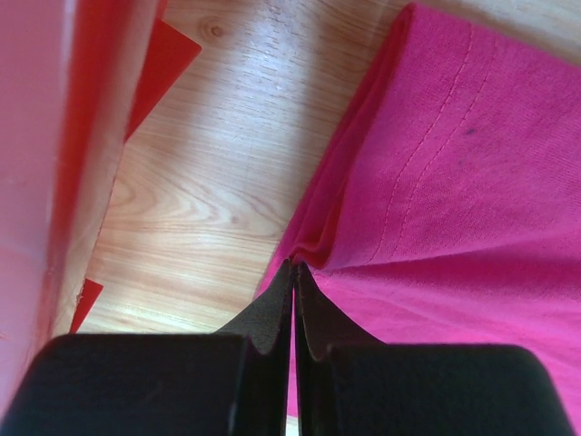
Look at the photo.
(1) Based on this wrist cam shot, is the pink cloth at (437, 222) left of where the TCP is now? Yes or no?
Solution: no
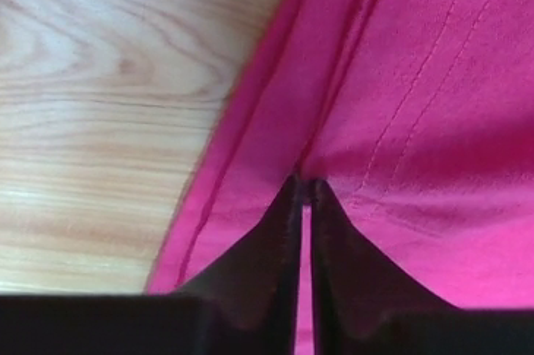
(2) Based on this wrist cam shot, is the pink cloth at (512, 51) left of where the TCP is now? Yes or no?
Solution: no
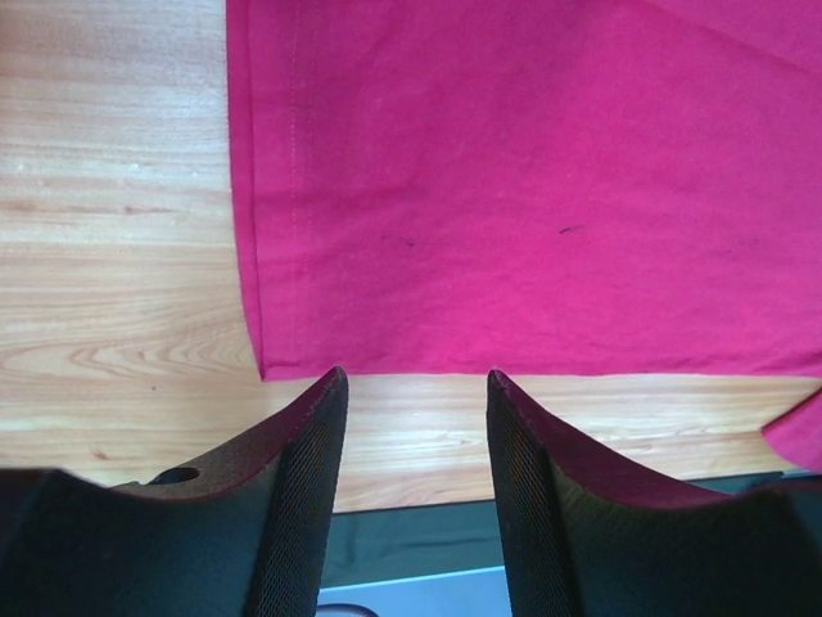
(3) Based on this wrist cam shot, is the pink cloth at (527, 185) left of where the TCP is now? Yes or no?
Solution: no
